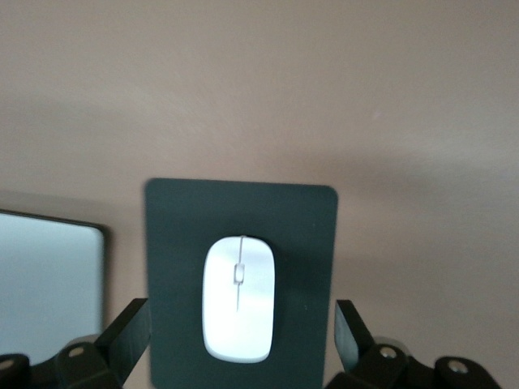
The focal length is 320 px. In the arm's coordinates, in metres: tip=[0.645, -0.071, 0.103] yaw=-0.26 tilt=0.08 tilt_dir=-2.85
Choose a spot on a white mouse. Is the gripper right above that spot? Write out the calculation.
White mouse: at (238, 271)
Where the gripper would land: (256, 261)
Offset right in the image ≈ -0.015 m
Offset up in the image ≈ -0.007 m
Image right, in the arm's axes = (cos(yaw), sin(yaw)) = (cos(-0.26), sin(-0.26)) = (0.966, -0.257)
Image up, in the arm's axes = (-sin(yaw), cos(yaw)) = (0.257, 0.966)
Move = offset right * image right + offset up * image up = -0.015 * (0.966, -0.257) + (-0.007) * (0.257, 0.966) = (-0.016, -0.003) m
New position = tip + move = (0.645, -0.071) + (-0.016, -0.003) = (0.629, -0.074) m
Distance to move = sqrt((-0.016)^2 + (-0.003)^2) = 0.016 m
Lined up (within 0.02 m)? 0.016 < 0.02, so yes
